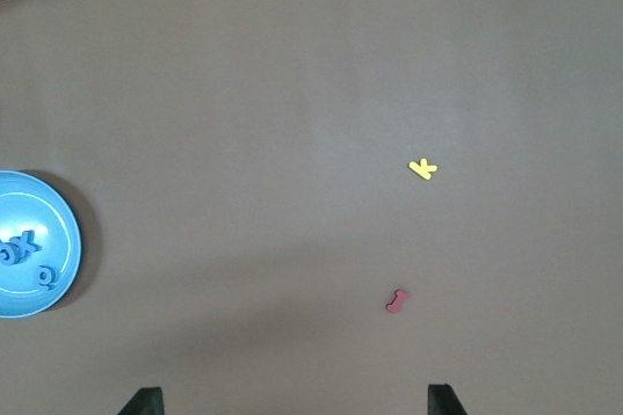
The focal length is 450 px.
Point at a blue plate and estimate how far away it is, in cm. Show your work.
Location: (15, 230)
Opposite edges: (16, 172), (16, 317)
Apparent size = 317 - 172 = 145 px
Physical size: about 19.6 cm
Depth = focal length * physical size / apparent size = 450 * 19.6 / 145 = 60.8 cm
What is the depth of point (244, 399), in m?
0.630
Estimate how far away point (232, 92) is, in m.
0.596
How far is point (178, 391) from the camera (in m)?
0.630
